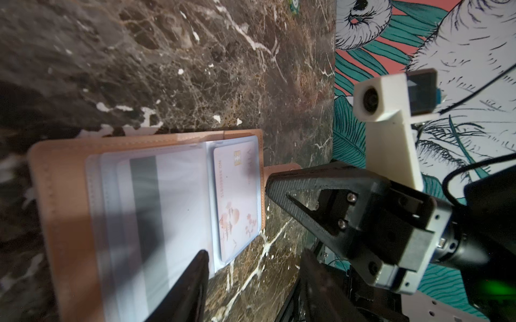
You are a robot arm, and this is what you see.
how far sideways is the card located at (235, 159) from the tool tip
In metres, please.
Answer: left 0.013
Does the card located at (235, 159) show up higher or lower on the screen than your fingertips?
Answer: Higher.
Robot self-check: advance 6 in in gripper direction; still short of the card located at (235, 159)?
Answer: No.
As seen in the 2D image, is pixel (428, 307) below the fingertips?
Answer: Yes.
